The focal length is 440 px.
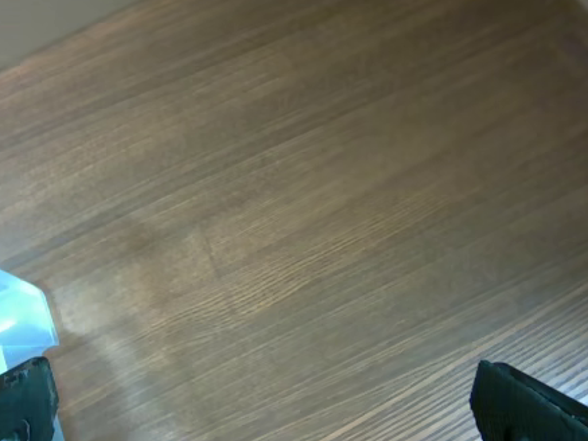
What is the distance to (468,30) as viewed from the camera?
1.633ft

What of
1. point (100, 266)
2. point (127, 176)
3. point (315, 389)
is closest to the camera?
point (315, 389)

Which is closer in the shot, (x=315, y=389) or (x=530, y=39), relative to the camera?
(x=315, y=389)

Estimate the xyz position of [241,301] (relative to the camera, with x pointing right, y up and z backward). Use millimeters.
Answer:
(-50, -77, -409)

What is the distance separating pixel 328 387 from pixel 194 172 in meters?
0.247

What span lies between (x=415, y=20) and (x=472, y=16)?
6.6cm

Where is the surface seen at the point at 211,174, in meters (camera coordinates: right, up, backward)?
(-0.085, 0.048, -0.449)

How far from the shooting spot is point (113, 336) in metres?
0.400

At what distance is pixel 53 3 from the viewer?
0.460 meters

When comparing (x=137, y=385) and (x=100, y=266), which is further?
(x=100, y=266)

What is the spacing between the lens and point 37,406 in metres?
0.084

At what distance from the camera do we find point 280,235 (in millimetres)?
428

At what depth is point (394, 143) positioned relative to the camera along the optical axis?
45.6 cm

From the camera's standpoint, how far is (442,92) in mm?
474

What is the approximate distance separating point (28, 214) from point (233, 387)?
0.275m

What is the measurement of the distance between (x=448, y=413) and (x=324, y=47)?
391 millimetres

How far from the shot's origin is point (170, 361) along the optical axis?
393 millimetres

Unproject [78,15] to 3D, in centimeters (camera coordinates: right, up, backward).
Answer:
(-24.9, 23.7, -48.9)

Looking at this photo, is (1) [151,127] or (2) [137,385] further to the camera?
(1) [151,127]

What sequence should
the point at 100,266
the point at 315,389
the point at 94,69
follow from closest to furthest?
the point at 315,389 → the point at 100,266 → the point at 94,69

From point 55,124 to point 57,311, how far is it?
0.677 feet

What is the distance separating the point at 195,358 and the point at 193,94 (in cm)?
27.9

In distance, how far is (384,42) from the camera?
495 millimetres
